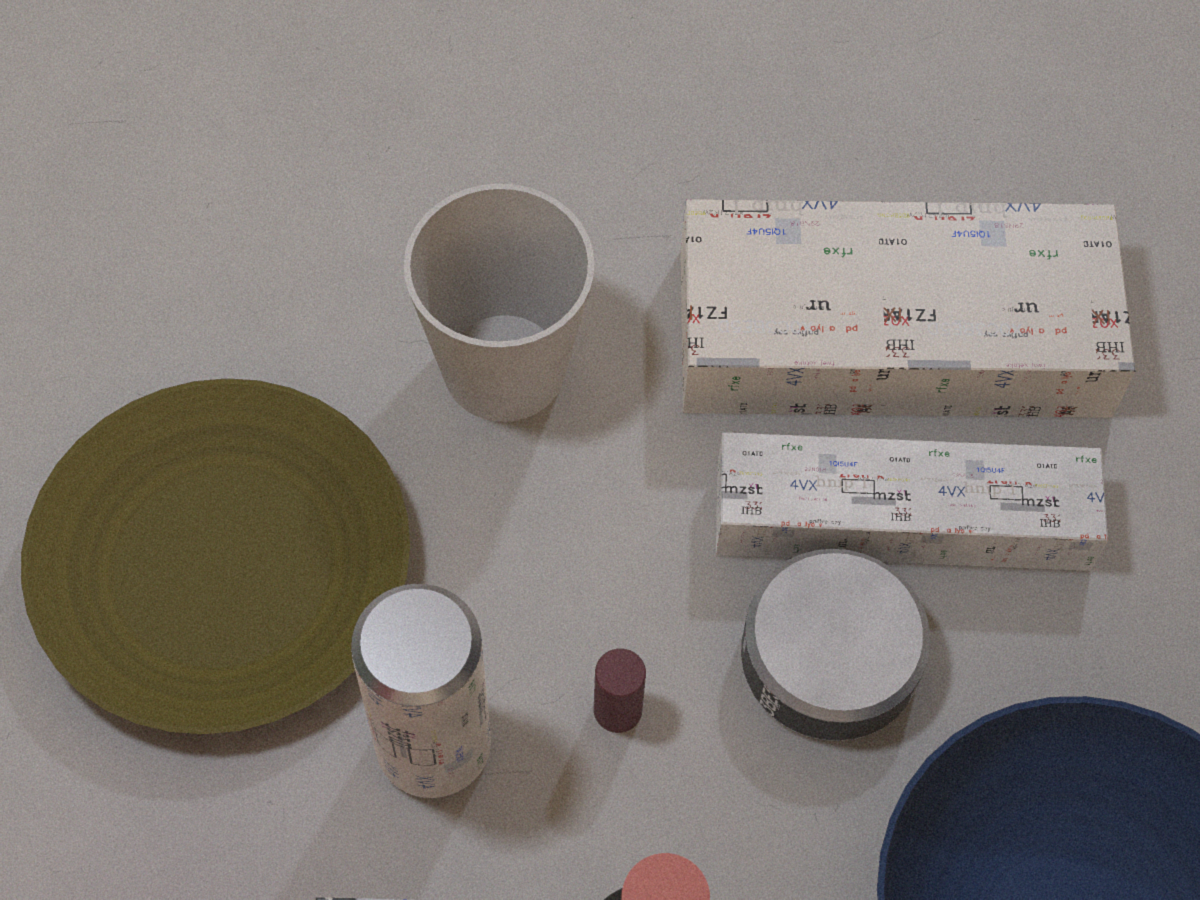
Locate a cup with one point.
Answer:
(500, 293)

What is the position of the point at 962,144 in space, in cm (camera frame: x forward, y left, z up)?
(114.4, -19.3, 16.3)

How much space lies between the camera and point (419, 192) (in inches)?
44.28

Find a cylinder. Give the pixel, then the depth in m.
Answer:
(619, 690), 0.951 m

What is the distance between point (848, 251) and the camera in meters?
1.05

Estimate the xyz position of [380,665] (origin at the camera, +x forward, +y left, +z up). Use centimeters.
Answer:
(86.6, 8.9, -8.7)

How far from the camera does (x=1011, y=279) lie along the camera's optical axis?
3.441ft

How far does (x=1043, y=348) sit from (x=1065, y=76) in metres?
0.21

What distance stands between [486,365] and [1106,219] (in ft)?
1.05

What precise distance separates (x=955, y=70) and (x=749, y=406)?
242 mm

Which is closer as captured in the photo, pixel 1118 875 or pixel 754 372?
pixel 1118 875

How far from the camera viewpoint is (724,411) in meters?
1.07

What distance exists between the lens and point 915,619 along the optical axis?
0.98 m

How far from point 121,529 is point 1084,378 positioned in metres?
0.47

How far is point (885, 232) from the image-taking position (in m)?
1.06

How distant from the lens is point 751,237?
1057 mm

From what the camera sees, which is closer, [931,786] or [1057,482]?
[931,786]

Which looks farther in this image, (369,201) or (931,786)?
(369,201)

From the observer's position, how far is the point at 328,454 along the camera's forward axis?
1.04m
